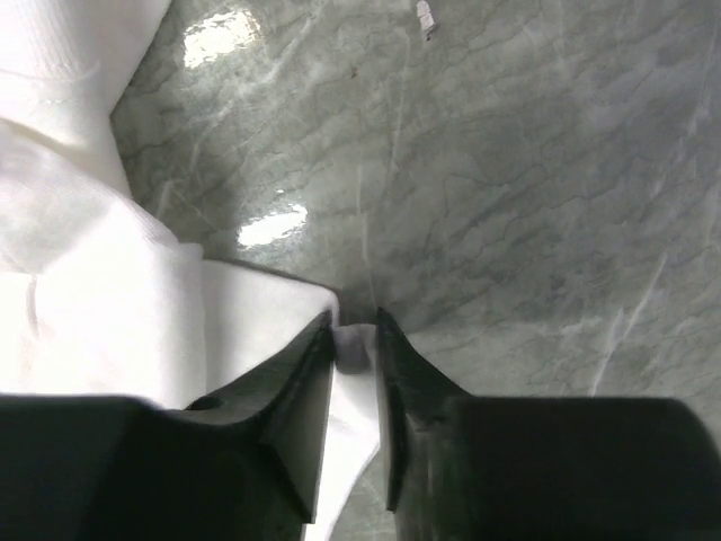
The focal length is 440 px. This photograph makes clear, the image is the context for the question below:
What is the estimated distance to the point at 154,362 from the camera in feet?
0.420

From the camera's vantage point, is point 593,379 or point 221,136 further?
point 593,379

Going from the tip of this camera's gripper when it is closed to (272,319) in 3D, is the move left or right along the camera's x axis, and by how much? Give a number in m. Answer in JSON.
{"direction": "left", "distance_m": 0.028}

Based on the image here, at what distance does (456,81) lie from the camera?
11.4 cm

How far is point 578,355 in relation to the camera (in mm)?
154

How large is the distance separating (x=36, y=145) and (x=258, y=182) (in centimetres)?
5.2

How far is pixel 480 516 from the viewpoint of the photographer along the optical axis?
29 mm

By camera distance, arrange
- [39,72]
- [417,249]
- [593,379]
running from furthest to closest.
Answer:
[593,379] → [417,249] → [39,72]

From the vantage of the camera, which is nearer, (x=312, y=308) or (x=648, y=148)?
(x=648, y=148)

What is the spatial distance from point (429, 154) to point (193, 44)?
0.068 meters

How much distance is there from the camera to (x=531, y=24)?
107mm

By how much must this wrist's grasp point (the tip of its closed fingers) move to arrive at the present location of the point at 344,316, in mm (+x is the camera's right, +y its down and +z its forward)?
(-3, -2, 0)

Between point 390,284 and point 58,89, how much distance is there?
98 mm

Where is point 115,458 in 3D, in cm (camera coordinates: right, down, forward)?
(-1.9, 1.4, 3.3)

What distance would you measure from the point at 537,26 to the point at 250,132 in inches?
3.09

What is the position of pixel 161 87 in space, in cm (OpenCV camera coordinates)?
(-5.5, -4.8, 11.7)

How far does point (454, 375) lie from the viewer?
0.526 ft

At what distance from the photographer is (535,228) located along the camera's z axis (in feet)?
0.433

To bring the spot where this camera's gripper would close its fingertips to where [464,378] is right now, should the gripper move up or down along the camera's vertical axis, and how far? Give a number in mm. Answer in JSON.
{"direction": "down", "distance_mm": 21}

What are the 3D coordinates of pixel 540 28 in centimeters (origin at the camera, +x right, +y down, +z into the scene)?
(4.2, -5.9, 10.7)

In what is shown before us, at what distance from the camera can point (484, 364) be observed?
0.517ft

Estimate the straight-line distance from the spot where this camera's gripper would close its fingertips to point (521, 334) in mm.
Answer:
57

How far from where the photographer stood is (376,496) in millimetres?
195

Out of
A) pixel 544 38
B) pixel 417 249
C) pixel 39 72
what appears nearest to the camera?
pixel 39 72

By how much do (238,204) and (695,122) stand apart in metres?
0.128

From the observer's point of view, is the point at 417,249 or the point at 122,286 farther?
the point at 417,249

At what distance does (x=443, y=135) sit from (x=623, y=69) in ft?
0.156
